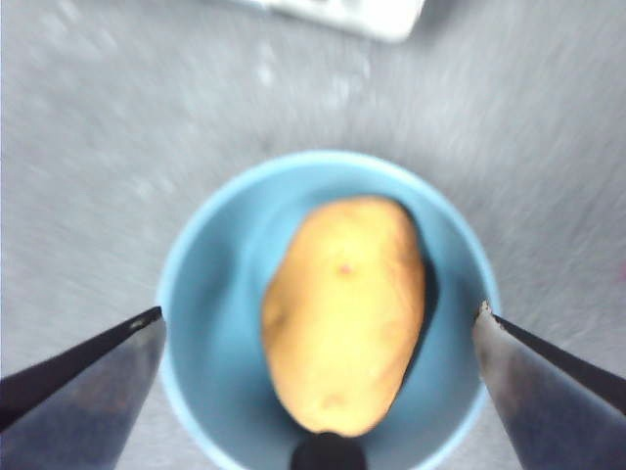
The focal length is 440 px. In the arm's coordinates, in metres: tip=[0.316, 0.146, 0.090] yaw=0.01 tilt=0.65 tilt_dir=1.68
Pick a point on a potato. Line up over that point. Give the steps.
Potato: at (343, 309)
Spot straight below the gripper: (324, 324)
Gap right in the image ≈ 0.007 m
Gap up in the image ≈ 0.004 m
Image right, in the arm's axes = (cos(yaw), sin(yaw)) = (cos(0.01), sin(0.01)) = (1.000, 0.010)
Image up, in the arm's axes = (-sin(yaw), cos(yaw)) = (-0.010, 1.000)
Move = gap right * image right + gap up * image up = 0.007 * (1.000, 0.010) + 0.004 * (-0.010, 1.000) = (0.007, 0.004) m
Target = tip + move = (0.316, 0.146) + (0.007, 0.004) = (0.323, 0.150) m
Length of the move = sqrt(0.007^2 + 0.004^2) = 0.008 m
Lined up to begin with (within 0.02 m)? 0.008 < 0.02, so yes
